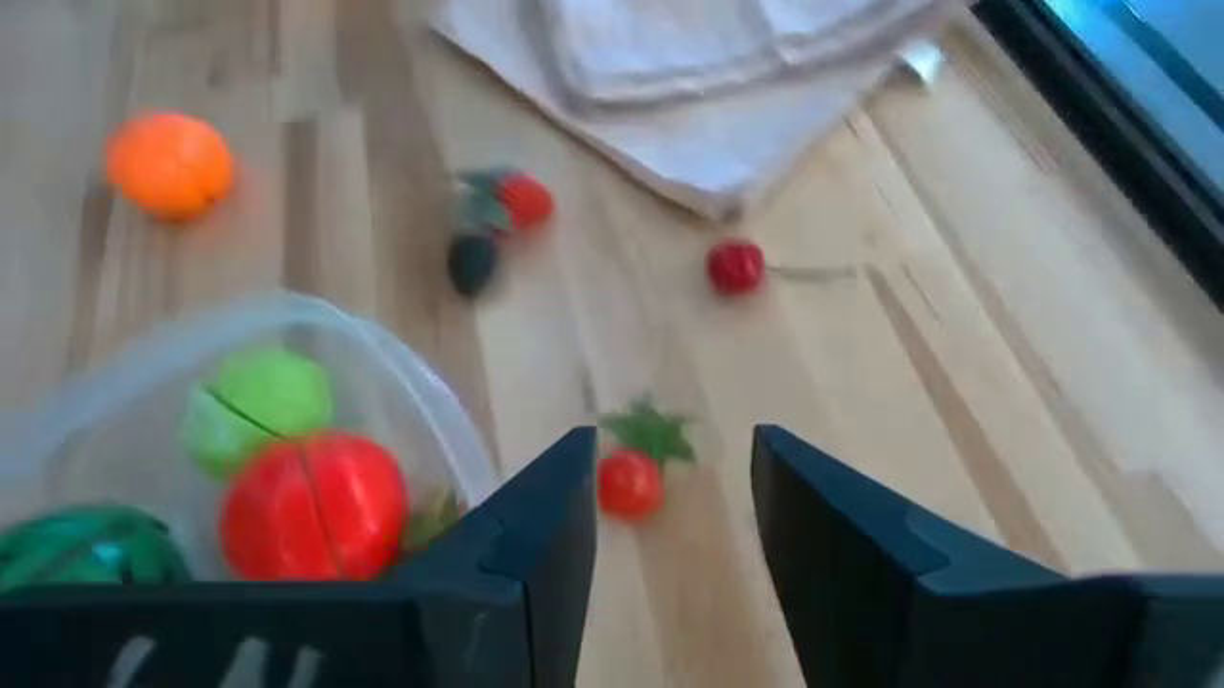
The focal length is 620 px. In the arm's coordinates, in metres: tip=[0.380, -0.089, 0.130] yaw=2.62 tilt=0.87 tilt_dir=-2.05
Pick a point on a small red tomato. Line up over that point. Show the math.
Small red tomato: at (626, 474)
Where the gripper would land: (671, 579)
Gap right in the image ≈ -0.016 m
Gap up in the image ≈ 0.034 m
Image right, in the arm's axes = (cos(yaw), sin(yaw)) = (cos(2.62), sin(2.62)) = (-0.867, 0.498)
Image up, in the arm's axes = (-sin(yaw), cos(yaw)) = (-0.498, -0.867)
Move = gap right · image right + gap up · image up = -0.016 · (-0.867, 0.498) + 0.034 · (-0.498, -0.867) = (-0.003, -0.037) m
Goal = tip + move = (0.380, -0.089) + (-0.003, -0.037) = (0.377, -0.126) m
Length of the move = √((-0.003)² + (-0.037)²) = 0.037 m
Lined up to begin with (within 0.02 m)? 0.037 ≥ 0.02, so no
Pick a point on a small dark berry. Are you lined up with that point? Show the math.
Small dark berry: at (473, 247)
Where the gripper would land: (671, 579)
Gap right in the image ≈ -0.084 m
Gap up in the image ≈ 0.136 m
Image right, in the arm's axes = (cos(yaw), sin(yaw)) = (cos(2.62), sin(2.62)) = (-0.867, 0.498)
Image up, in the arm's axes = (-sin(yaw), cos(yaw)) = (-0.498, -0.867)
Move = gap right · image right + gap up · image up = -0.084 · (-0.867, 0.498) + 0.136 · (-0.498, -0.867) = (0.005, -0.160) m
Goal = tip + move = (0.380, -0.089) + (0.005, -0.160) = (0.385, -0.249) m
Length of the move = √(0.005² + (-0.160)²) = 0.160 m
Lined up (within 0.02 m)? 0.160 ≥ 0.02, so no
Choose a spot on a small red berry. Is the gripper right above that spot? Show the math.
Small red berry: at (524, 193)
Where the gripper would land: (671, 579)
Gap right in the image ≈ -0.063 m
Gap up in the image ≈ 0.163 m
Image right, in the arm's axes = (cos(yaw), sin(yaw)) = (cos(2.62), sin(2.62)) = (-0.867, 0.498)
Image up, in the arm's axes = (-sin(yaw), cos(yaw)) = (-0.498, -0.867)
Move = gap right · image right + gap up · image up = -0.063 · (-0.867, 0.498) + 0.163 · (-0.498, -0.867) = (-0.027, -0.173) m
Goal = tip + move = (0.380, -0.089) + (-0.027, -0.173) = (0.353, -0.262) m
Length of the move = √((-0.027)² + (-0.173)²) = 0.175 m
Lined up (within 0.02 m)? 0.175 ≥ 0.02, so no
